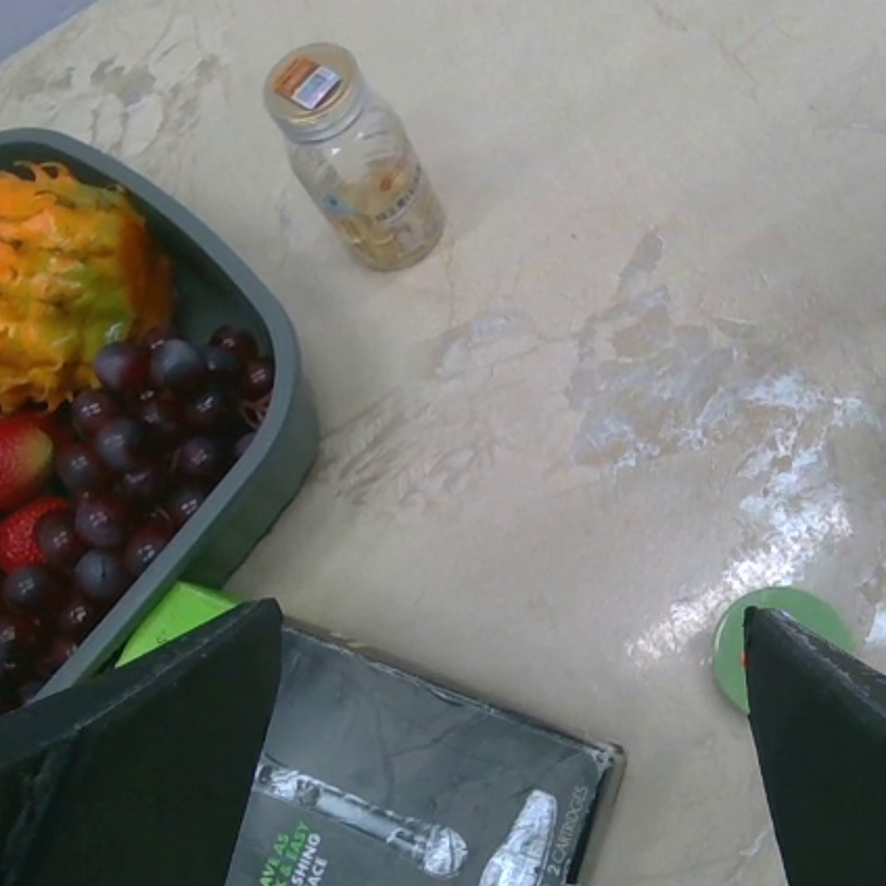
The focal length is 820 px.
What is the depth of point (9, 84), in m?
0.491
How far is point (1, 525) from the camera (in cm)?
34.2
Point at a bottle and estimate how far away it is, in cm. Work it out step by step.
Location: (354, 157)
Opposite edges: (284, 59), (425, 256)
Size in pixels = sqrt((425 - 284)**2 + (256 - 59)**2) = 242 px
Real size ~ 10.1 cm
Distance = focal length * real size / size in pixels = 820 * 10.1 / 242 = 34.2 cm
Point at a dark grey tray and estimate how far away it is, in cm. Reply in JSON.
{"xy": [264, 477], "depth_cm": 31.8}
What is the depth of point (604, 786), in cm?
25.9
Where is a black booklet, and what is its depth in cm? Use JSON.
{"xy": [418, 836], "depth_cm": 26.0}
